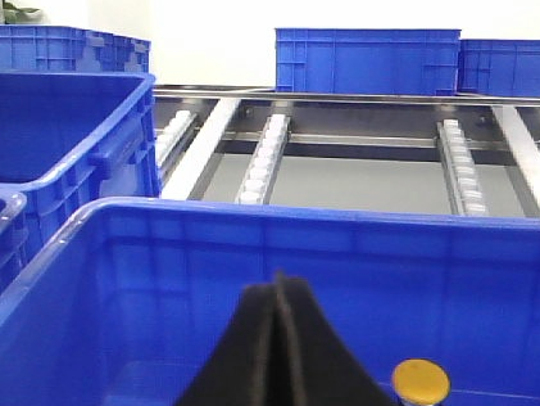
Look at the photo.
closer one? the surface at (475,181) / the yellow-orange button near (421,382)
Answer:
Pretty sure it's the yellow-orange button near (421,382).
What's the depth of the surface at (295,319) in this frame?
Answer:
Roughly 9.9cm.
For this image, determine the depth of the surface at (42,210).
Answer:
About 53.9cm.
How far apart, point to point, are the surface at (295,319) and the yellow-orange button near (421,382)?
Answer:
Around 37.7cm, point to point.
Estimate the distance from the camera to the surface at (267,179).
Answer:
Somewhere near 92.4cm.
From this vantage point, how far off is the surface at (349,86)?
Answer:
150.5cm.
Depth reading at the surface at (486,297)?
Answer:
Close to 49.1cm.
